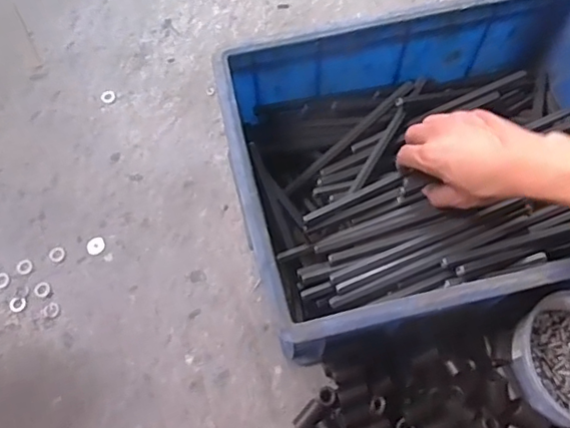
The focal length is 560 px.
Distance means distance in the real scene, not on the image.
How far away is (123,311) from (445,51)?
44.5 cm

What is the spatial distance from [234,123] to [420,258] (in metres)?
0.22

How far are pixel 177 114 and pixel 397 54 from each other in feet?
0.90

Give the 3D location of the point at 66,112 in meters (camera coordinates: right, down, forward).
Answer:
(-0.267, -0.124, 0.693)

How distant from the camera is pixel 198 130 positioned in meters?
0.68

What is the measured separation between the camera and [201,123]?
0.69m

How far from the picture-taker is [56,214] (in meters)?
0.65

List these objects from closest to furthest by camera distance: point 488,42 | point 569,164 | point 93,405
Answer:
point 569,164, point 93,405, point 488,42

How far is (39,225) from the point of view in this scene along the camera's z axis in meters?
0.64

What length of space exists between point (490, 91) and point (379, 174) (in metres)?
0.16

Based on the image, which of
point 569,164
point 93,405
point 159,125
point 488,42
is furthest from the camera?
point 159,125

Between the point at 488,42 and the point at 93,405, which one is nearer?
the point at 93,405

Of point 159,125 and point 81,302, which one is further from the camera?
point 159,125

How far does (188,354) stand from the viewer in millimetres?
577

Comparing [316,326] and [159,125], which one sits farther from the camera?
[159,125]

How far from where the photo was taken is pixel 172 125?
0.69 meters

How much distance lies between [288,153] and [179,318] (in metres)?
0.21

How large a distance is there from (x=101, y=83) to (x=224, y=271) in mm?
295

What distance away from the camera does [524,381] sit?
50.2cm

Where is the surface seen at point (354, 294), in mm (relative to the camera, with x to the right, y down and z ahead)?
(67, 77, 541)

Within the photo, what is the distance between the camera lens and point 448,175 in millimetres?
492

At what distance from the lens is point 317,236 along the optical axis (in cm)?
58.8

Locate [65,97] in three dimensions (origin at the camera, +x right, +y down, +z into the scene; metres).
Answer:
(-0.272, -0.145, 0.703)
